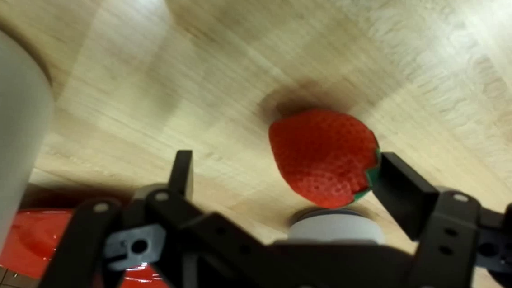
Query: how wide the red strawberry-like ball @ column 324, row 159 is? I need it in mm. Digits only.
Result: 43
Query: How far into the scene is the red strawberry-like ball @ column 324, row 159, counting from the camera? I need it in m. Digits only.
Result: 0.136
